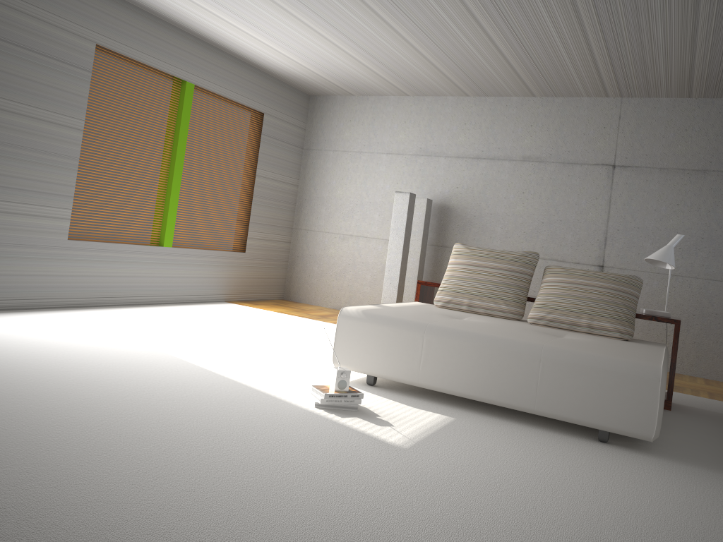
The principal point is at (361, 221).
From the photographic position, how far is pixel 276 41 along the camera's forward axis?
7.08 m

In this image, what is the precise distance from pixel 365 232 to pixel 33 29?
4.88 meters

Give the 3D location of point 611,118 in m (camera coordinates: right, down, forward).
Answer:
(3.04, -1.24, 7.57)

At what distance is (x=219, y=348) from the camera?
5.08 metres

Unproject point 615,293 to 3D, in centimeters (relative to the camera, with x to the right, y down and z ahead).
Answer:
(201, 58, 495)

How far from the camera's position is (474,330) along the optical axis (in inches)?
163

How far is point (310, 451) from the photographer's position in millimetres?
2921

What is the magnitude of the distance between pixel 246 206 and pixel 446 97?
317 centimetres

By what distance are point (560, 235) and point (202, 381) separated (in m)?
5.19

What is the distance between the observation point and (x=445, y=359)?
4.11 metres

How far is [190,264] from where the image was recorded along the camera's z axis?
758 centimetres

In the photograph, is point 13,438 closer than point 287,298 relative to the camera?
Yes

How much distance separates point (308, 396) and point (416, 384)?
76cm

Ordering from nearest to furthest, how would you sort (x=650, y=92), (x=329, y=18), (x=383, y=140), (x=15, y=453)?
(x=15, y=453), (x=329, y=18), (x=650, y=92), (x=383, y=140)

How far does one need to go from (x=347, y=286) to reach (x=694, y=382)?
4502mm

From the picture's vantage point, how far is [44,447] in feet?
8.41

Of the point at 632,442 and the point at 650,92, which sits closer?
the point at 632,442

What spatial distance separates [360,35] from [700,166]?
13.5 ft

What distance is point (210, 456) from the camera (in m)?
2.69

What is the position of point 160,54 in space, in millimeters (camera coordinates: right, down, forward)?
(-2199, -1823, 6833)

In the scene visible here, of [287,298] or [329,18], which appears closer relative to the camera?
[329,18]

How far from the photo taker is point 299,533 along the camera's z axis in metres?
2.10

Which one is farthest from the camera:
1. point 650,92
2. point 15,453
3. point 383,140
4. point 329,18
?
point 383,140
